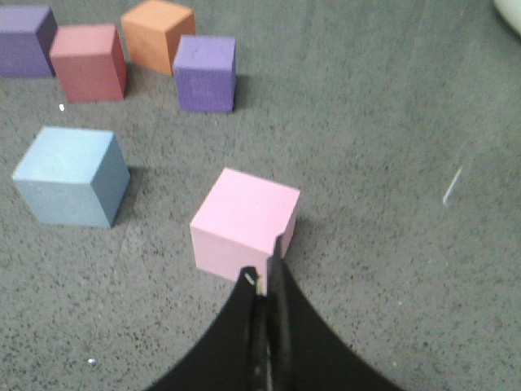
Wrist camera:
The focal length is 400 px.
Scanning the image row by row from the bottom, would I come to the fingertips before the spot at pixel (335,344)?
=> no
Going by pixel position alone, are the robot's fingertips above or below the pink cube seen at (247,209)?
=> below
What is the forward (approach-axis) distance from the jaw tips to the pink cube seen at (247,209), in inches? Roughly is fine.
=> approximately 6 inches
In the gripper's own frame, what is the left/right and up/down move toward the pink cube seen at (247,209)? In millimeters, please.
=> 12 millimeters to the left, 44 millimeters down
